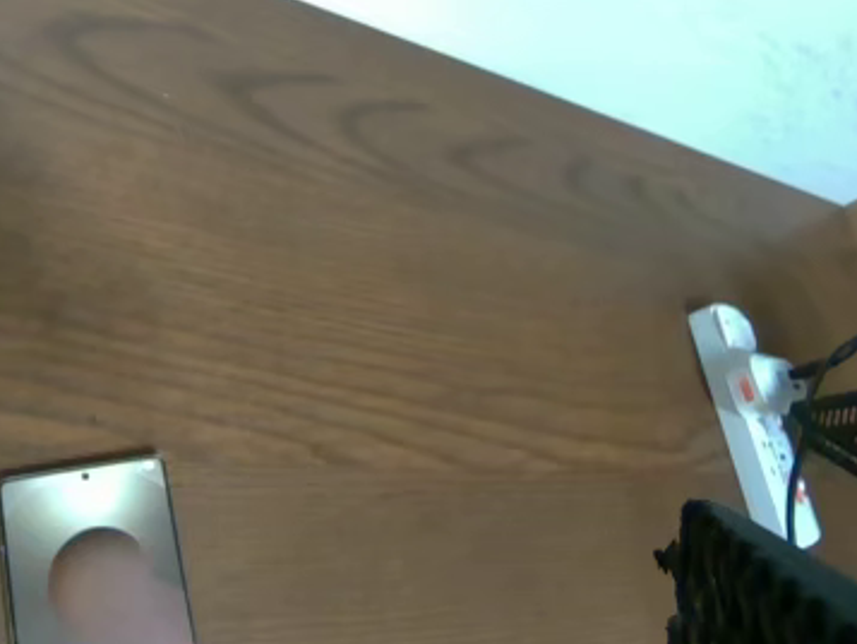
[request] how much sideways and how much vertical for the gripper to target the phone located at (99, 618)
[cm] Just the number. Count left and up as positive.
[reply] (+10, -22)
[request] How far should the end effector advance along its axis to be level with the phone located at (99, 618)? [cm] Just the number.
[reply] 17
